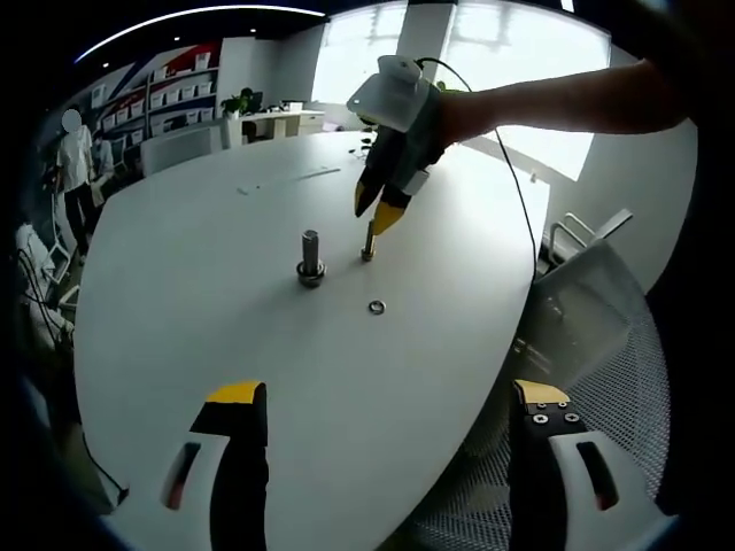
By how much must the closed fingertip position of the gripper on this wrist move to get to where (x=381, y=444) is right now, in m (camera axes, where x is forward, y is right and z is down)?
(0.053, -0.002, 0.076)

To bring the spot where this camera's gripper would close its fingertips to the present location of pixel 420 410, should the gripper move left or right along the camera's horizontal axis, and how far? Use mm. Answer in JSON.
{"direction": "right", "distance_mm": 34}

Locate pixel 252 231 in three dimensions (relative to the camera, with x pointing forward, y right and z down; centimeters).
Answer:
(36.1, -21.3, -8.4)

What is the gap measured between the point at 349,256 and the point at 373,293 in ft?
0.259

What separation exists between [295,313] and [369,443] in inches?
6.14

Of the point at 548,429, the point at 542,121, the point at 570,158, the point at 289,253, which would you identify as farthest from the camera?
the point at 570,158

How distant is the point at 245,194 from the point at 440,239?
43.4 cm

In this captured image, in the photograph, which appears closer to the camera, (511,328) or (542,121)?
(542,121)

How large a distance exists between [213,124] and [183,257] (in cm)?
88.9

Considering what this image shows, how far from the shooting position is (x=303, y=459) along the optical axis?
147mm

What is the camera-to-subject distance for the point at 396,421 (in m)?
0.186

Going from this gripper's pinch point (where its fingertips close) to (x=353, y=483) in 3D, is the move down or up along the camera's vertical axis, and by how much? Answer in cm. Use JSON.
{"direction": "down", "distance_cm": 9.8}

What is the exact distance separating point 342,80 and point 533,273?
3.943m

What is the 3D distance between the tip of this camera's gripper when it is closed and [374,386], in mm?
102

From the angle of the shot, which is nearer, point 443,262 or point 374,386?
point 374,386

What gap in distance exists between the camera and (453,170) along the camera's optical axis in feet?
2.961

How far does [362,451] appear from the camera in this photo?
161 millimetres

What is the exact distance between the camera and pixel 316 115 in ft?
9.511

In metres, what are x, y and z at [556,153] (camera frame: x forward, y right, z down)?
(1.690, 1.757, -1.276)

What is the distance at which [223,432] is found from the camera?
0.063 metres

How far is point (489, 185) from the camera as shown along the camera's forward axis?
0.858 m

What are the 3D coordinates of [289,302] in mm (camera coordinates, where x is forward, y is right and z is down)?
(266, -103, 24)

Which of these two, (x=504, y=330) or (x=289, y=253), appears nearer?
(x=504, y=330)

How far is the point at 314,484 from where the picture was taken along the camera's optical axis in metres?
0.133

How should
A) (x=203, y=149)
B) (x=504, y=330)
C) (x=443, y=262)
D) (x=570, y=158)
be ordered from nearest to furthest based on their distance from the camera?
(x=504, y=330), (x=443, y=262), (x=203, y=149), (x=570, y=158)

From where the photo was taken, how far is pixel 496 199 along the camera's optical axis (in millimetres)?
724

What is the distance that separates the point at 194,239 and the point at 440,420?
44.2 centimetres
